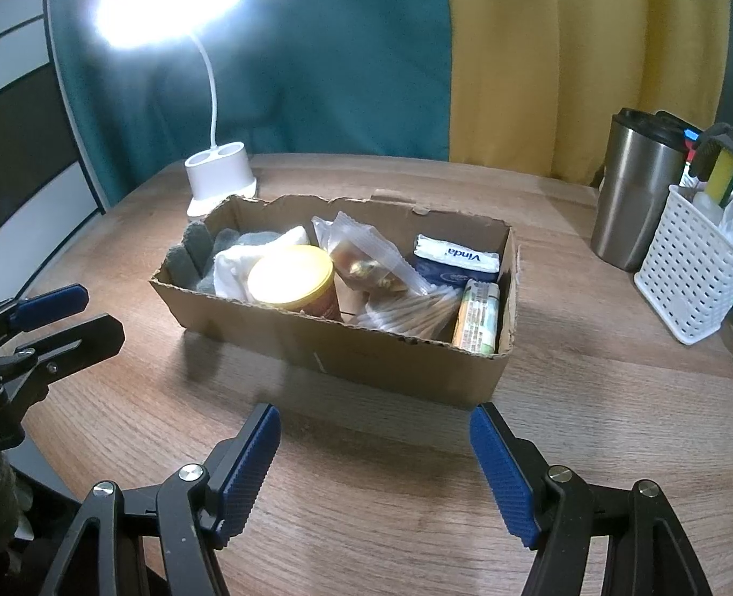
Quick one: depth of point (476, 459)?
About 175mm
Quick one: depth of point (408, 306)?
About 220mm
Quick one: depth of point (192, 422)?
About 205mm
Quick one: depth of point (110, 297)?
About 316mm
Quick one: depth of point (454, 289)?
About 225mm
